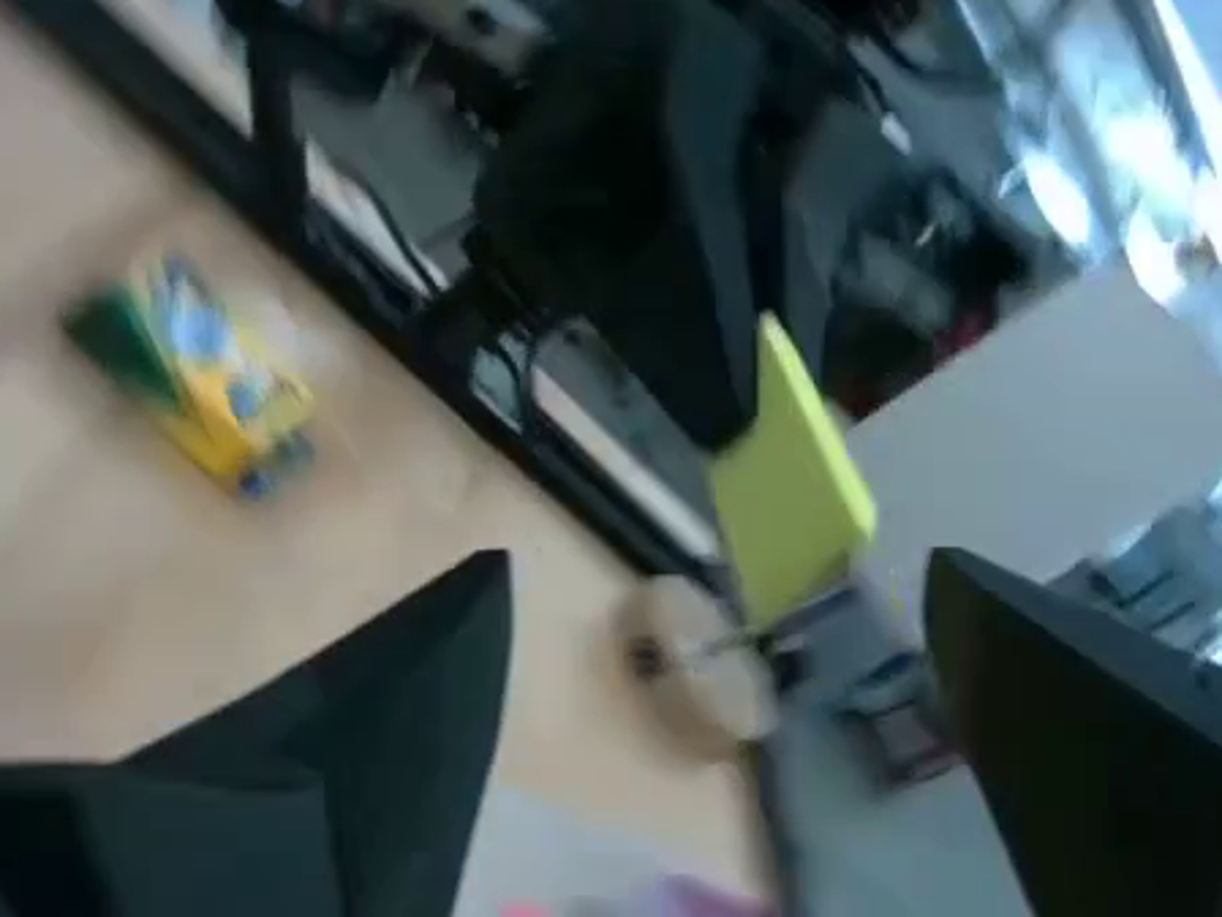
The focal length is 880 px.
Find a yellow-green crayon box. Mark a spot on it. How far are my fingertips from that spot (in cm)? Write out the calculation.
Where the fingertips would meet: at (718, 582), depth ≈ 10.9 cm
Yellow-green crayon box: at (153, 330), depth ≈ 38.4 cm
Ahead = object depth - fingertip depth = 38.4 - 10.9 = 27.5 cm
Right of the fingertips ≈ -22.1 cm
Down from the fingertips ≈ -6.3 cm
Total distance = √(ahead² + right² + down²) = √(27.5² + (-22.1)² + (-6.3)²) = 35.8 cm
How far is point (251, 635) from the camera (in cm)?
36.5
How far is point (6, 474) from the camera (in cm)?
31.8
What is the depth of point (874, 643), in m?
4.134
